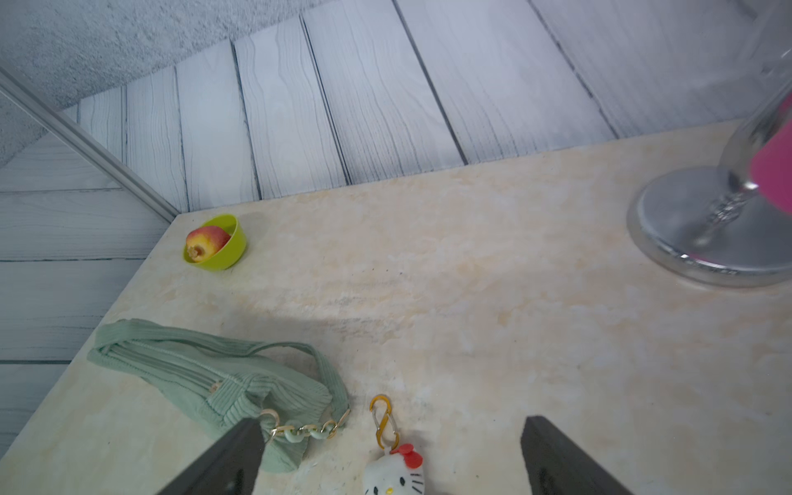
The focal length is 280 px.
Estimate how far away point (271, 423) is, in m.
0.23
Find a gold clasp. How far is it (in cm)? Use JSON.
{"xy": [380, 397], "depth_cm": 30.4}
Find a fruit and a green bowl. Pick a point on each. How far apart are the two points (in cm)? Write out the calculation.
Fruit: pixel (207, 239), depth ≈ 44.9 cm
Green bowl: pixel (227, 256), depth ≈ 46.3 cm
Offset in the image plane ≈ 3.4 cm
Depth offset = 46.3 − 44.9 = 1.4 cm
Distance = √(offset in the image plane² + depth offset²) = √(3.4² + 1.4²) = 3.7 cm
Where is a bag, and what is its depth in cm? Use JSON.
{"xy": [224, 384], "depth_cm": 22.4}
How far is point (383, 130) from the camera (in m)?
0.46
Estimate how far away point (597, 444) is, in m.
0.23
